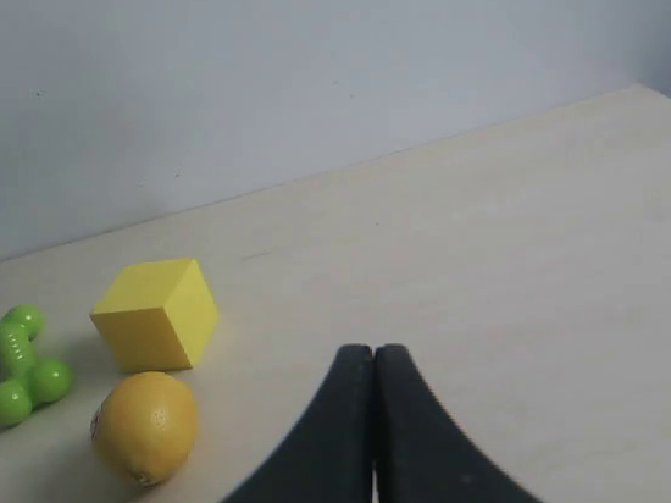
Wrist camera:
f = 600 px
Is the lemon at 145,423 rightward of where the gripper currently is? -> No
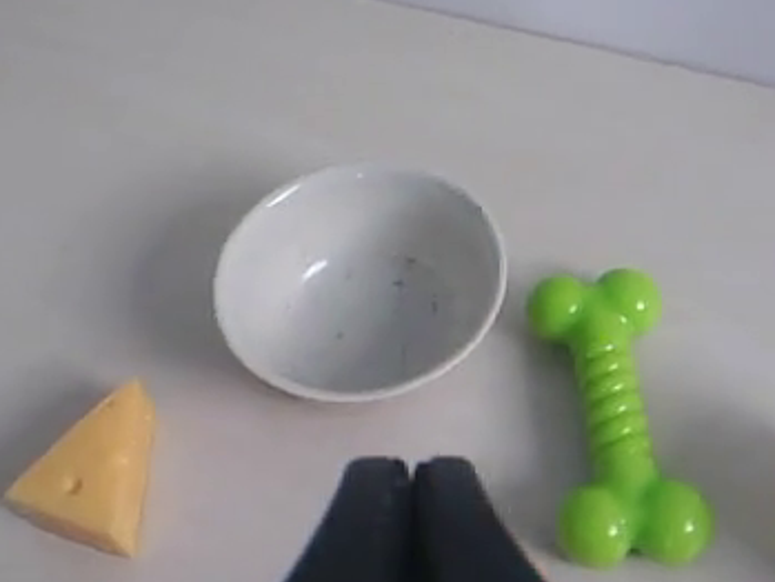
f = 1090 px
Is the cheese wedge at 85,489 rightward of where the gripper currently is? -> No
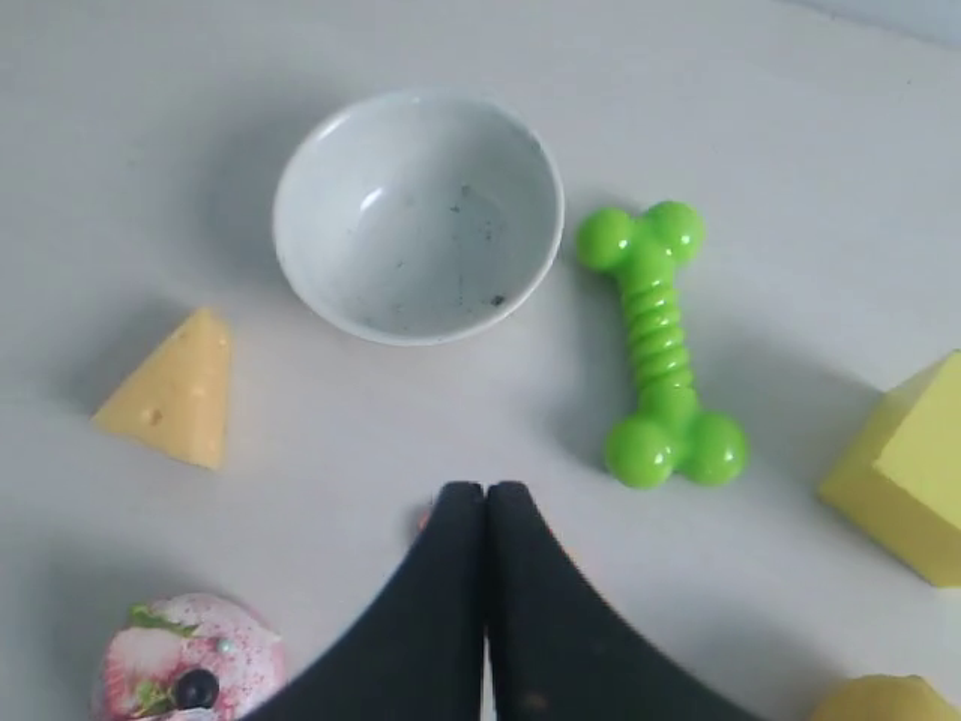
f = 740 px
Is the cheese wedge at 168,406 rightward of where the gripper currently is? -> No
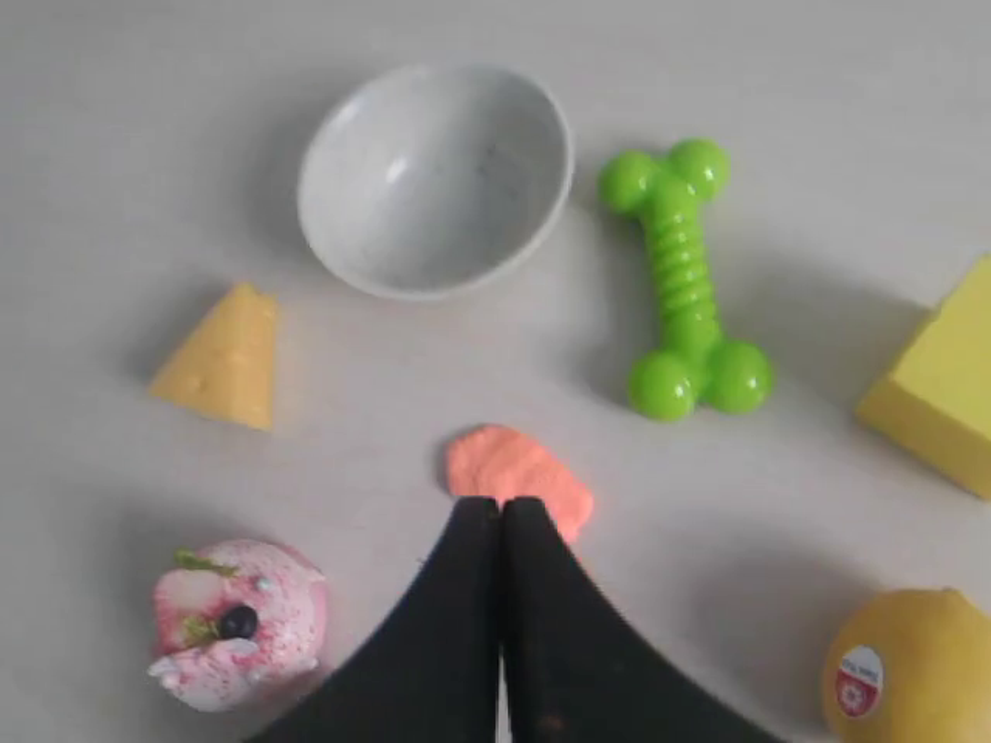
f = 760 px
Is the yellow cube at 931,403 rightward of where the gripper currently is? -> Yes
